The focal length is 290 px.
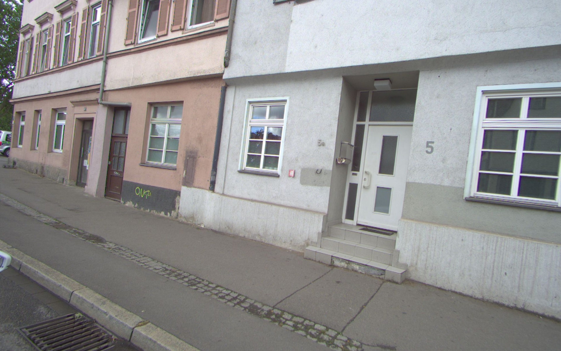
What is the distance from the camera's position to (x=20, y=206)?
7093 mm

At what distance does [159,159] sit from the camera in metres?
8.62

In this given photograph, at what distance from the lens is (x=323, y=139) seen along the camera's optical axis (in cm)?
576

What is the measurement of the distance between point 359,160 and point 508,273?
399 centimetres

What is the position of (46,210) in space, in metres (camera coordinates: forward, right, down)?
(7.00, -5.72, 0.63)

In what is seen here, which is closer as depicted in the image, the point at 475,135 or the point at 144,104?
the point at 475,135

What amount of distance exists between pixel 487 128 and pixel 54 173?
14.6 meters

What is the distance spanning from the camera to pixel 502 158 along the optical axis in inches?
169

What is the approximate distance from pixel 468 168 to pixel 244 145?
454 centimetres

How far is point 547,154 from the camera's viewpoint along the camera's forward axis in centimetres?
402

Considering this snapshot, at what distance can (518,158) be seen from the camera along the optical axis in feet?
13.8

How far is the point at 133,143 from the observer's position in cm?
888

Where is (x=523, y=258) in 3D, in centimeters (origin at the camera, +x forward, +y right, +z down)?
(392, 328, 97)

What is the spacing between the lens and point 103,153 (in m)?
9.81

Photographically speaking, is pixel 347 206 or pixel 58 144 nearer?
pixel 347 206

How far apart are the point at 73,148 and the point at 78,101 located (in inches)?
68.1

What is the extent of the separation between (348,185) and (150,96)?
6.37m

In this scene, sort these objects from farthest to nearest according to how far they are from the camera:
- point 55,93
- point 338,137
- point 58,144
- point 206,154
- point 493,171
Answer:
point 58,144 → point 55,93 → point 206,154 → point 338,137 → point 493,171

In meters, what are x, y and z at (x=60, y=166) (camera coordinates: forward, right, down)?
(11.61, -8.91, -0.67)

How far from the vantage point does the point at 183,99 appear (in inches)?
310

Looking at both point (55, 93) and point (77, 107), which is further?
point (55, 93)

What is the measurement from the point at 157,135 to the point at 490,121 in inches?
321

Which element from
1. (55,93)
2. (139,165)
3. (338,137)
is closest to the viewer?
(338,137)
